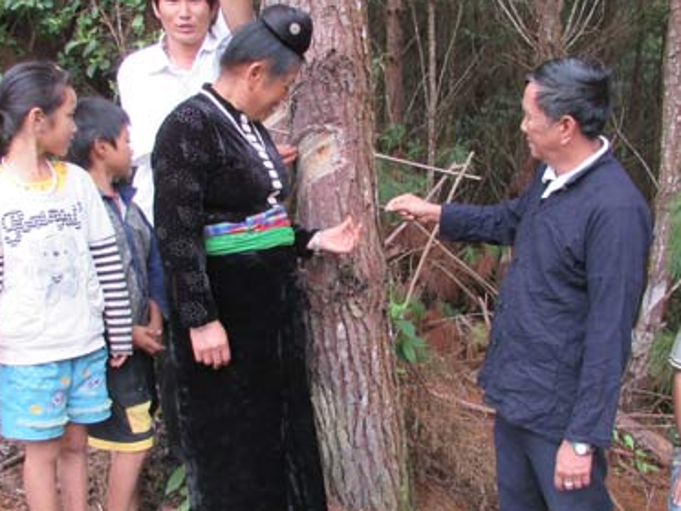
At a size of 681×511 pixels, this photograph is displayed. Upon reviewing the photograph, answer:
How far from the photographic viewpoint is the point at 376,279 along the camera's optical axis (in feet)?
9.86

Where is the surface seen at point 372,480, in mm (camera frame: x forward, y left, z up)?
(3152, -121, -832)

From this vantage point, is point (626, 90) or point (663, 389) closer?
point (663, 389)

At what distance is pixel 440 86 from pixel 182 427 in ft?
21.6

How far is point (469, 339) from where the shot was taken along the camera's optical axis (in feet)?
17.4

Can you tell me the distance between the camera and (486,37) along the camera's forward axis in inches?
351

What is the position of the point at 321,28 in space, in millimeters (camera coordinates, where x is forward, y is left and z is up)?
(2862, 63, 766)

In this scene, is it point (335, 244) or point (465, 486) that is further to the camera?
point (465, 486)

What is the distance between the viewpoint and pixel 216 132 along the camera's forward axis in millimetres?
2404

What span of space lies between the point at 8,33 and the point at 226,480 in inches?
165

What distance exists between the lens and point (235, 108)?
2.47 meters

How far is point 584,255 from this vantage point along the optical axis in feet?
8.09

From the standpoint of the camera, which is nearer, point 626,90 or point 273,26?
point 273,26

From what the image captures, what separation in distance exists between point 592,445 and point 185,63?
1.81 m

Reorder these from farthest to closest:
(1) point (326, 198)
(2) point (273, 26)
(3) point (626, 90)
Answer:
(3) point (626, 90) → (1) point (326, 198) → (2) point (273, 26)

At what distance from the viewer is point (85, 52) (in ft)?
17.3

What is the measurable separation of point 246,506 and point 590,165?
147 centimetres

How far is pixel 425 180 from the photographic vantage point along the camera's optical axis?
19.5 ft

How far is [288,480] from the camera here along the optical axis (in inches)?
106

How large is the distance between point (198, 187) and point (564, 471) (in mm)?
1335

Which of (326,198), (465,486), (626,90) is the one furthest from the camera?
(626,90)

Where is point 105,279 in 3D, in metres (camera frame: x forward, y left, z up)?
(2.58, 0.70, -0.07)

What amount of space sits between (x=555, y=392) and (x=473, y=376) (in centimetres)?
254
